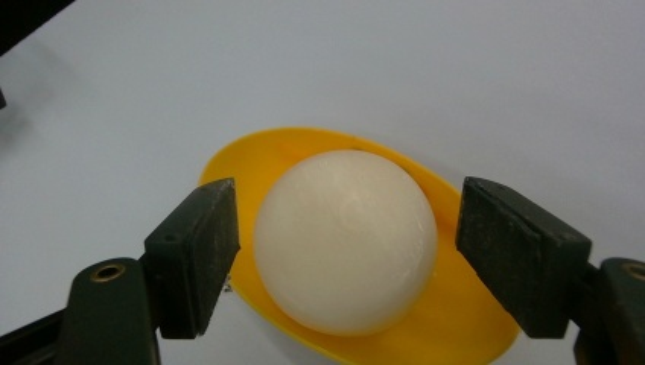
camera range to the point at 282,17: 10.5in
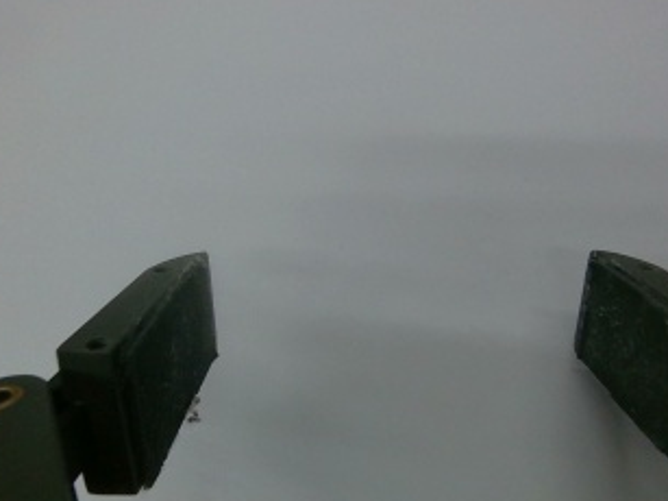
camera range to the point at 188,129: 6.9in
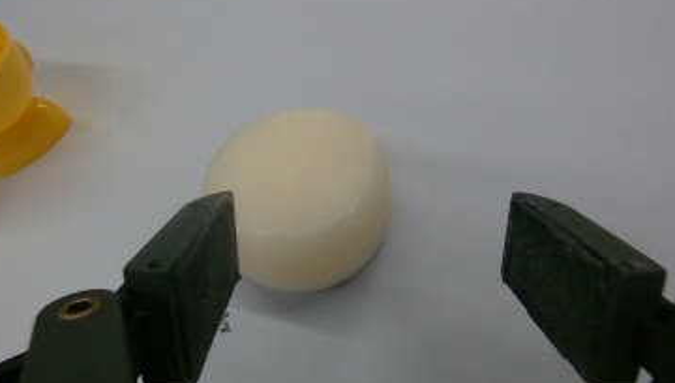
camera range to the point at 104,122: 9.0in
